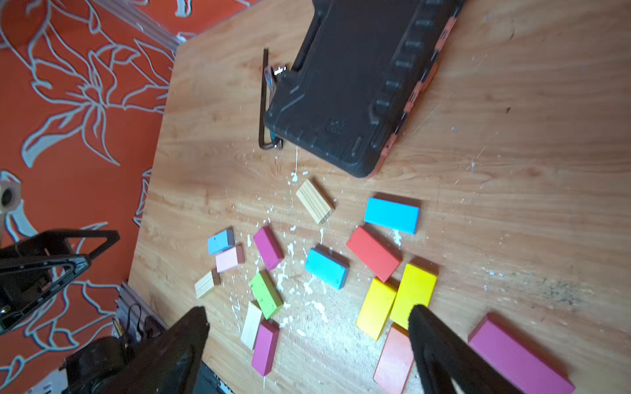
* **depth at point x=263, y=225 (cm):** 39.1
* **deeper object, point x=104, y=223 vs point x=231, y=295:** point x=104, y=223
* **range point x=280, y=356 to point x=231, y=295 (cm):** 13.7
